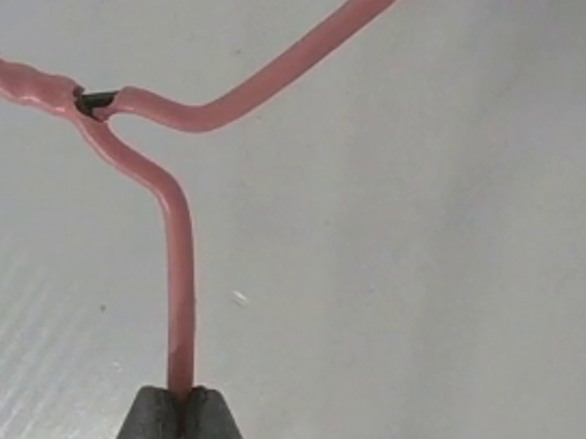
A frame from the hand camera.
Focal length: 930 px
I'd like the distance from the camera to the spot at (339, 295). (in centimetres) Leave out the unit. 20.0
what depth is the spot at (177, 431) at
(in centimetres) Leave out the unit. 11.9
How much is the distance from the spot at (401, 237) to the spot at (358, 233)? (in centimetres) Leave out the unit. 0.9
Has the spot at (300, 397) got more than 9.5 cm of space between it and the camera? yes
Between the spot at (160, 220) and the spot at (339, 295), how far is it? (in centimetres) Leave out the unit. 4.3
Check if the spot at (54, 364) is closer to camera than the spot at (358, 233). no
